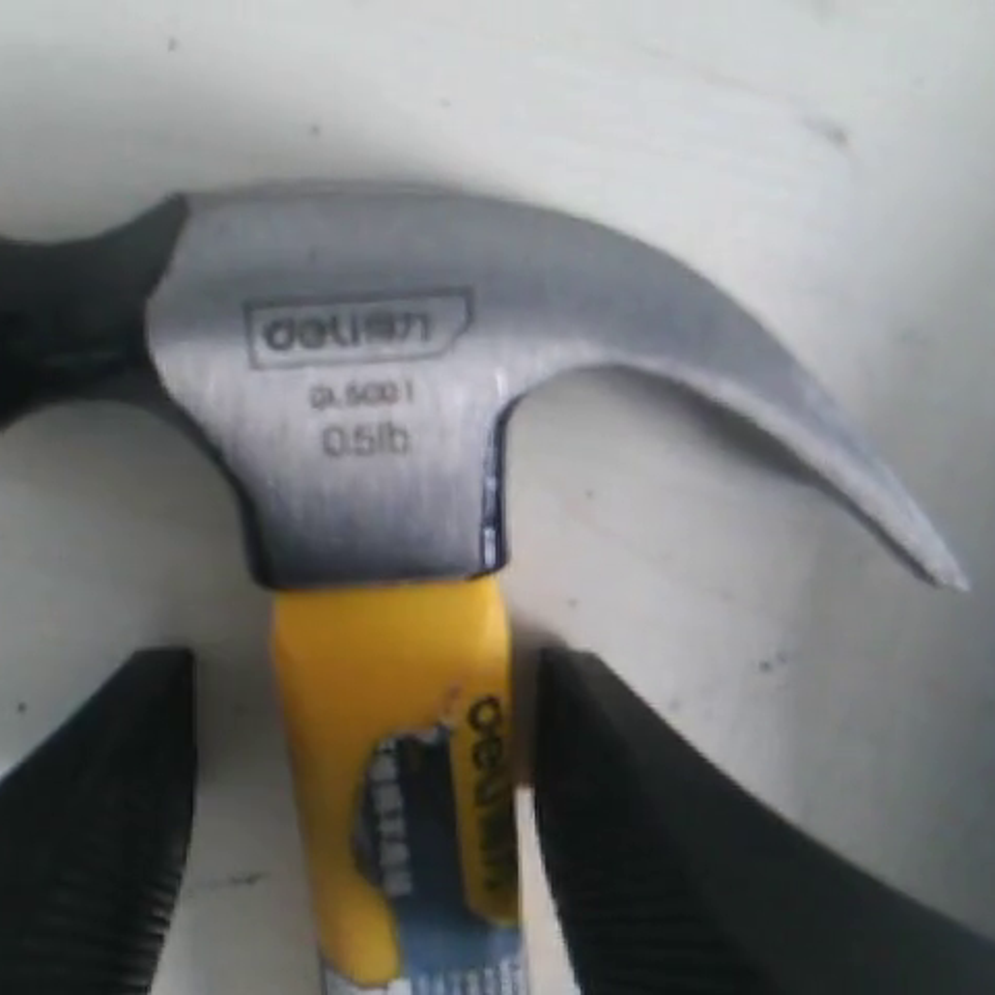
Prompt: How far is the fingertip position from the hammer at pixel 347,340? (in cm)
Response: 5.3 cm.

